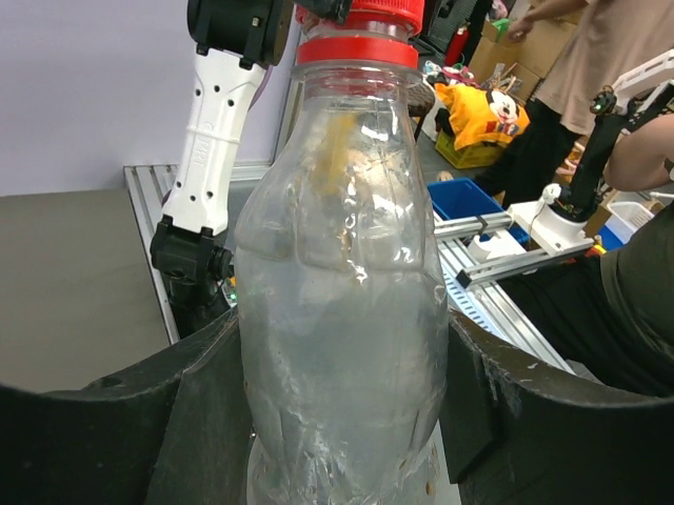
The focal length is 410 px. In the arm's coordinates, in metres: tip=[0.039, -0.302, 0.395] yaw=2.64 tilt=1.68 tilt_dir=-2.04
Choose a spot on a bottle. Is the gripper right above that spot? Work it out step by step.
Bottle: at (340, 284)
Going straight down, the gripper lands at: (345, 306)
Gap right in the image ≈ -0.013 m
Gap up in the image ≈ -0.036 m (as if seen from straight overhead; perspective puts the point's pixel above the landing spot)
Image right, in the arm's axes = (cos(yaw), sin(yaw)) = (cos(2.64), sin(2.64)) = (-0.877, 0.481)
Image up, in the arm's axes = (-sin(yaw), cos(yaw)) = (-0.481, -0.877)
Move = gap right · image right + gap up · image up = -0.013 · (-0.877, 0.481) + (-0.036) · (-0.481, -0.877) = (0.029, 0.025) m
New position = tip + move = (0.039, -0.302) + (0.029, 0.025) = (0.068, -0.277) m
Length of the move = √(0.029² + 0.025²) = 0.038 m
Lined up (within 0.02 m)? 0.038 ≥ 0.02, so no
